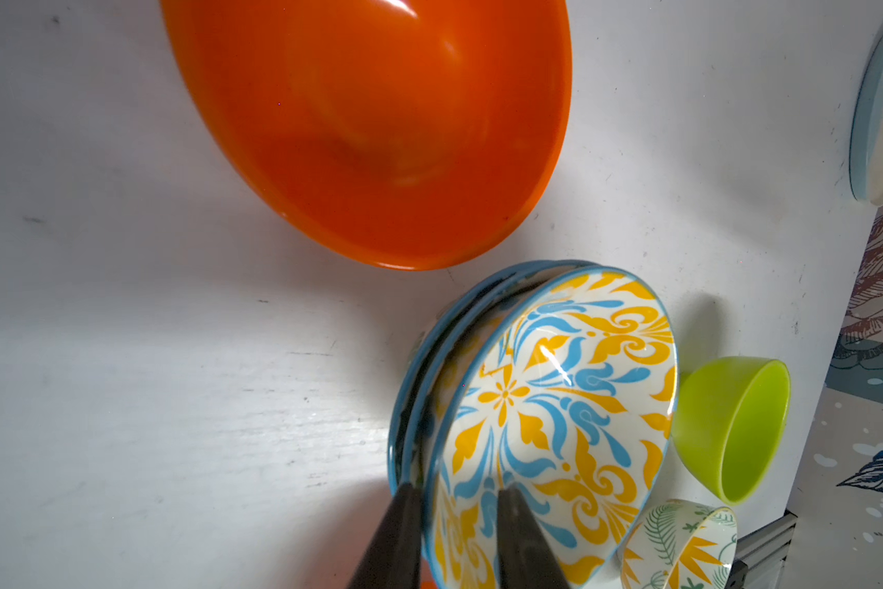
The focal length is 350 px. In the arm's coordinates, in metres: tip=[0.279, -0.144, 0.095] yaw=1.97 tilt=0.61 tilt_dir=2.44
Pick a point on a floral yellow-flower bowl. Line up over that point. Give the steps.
Floral yellow-flower bowl: at (677, 553)
Spot straight below the gripper: (371, 386)
Error right in the picture ~ 0.200 m
Error up in the picture ~ -0.149 m
Picture right, in the arm's axes = (cos(yaw), sin(yaw)) = (cos(1.97), sin(1.97)) = (-0.389, 0.921)
Picture up, in the arm's axes = (-sin(yaw), cos(yaw)) = (-0.921, -0.389)
Move = error right * picture right + error up * picture up = 0.200 * (-0.389, 0.921) + (-0.149) * (-0.921, -0.389) = (0.059, 0.242) m
Goal = tip + move = (0.279, -0.144) + (0.059, 0.242) = (0.338, 0.098) m
Length of the move = sqrt(0.059**2 + 0.242**2) = 0.249 m
Lined up before moving (within 0.02 m)? 0.249 >= 0.02, so no
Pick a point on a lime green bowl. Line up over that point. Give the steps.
Lime green bowl: at (729, 421)
Spot straight below the gripper: (371, 386)
Error right in the picture ~ 0.227 m
Error up in the picture ~ -0.056 m
Picture right, in the arm's axes = (cos(yaw), sin(yaw)) = (cos(1.97), sin(1.97)) = (-0.389, 0.921)
Picture up, in the arm's axes = (-sin(yaw), cos(yaw)) = (-0.921, -0.389)
Move = error right * picture right + error up * picture up = 0.227 * (-0.389, 0.921) + (-0.056) * (-0.921, -0.389) = (-0.037, 0.231) m
Goal = tip + move = (0.279, -0.144) + (-0.037, 0.231) = (0.242, 0.087) m
Length of the move = sqrt((-0.037)**2 + 0.231**2) = 0.234 m
Lined up before moving (within 0.02 m)? 0.234 >= 0.02, so no
